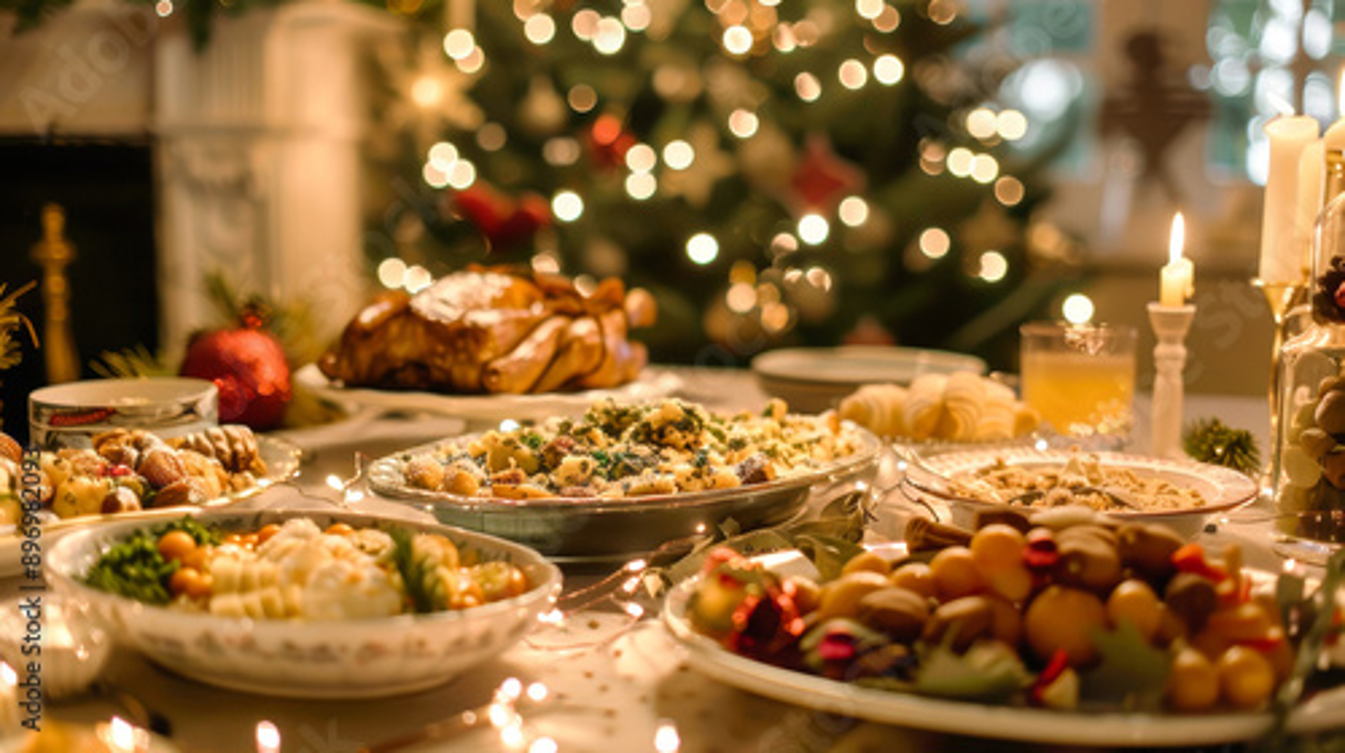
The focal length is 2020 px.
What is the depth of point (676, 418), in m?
1.447
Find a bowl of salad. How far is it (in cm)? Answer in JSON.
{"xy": [305, 598], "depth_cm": 106.5}
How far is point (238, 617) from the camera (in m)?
1.070
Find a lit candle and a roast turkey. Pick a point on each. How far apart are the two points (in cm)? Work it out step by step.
Lit candle: pixel (1284, 197), depth ≈ 156.2 cm
Roast turkey: pixel (496, 334), depth ≈ 171.7 cm
Offset in the image plane ≈ 63.3 cm
Depth offset = 171.7 - 156.2 = 15.5 cm
Total distance = sqrt(offset in the image plane^2 + depth offset^2) = sqrt(63.3^2 + 15.5^2) = 65.2 cm
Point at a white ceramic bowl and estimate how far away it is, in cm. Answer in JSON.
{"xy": [310, 641], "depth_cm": 104.9}
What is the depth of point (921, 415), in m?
1.672
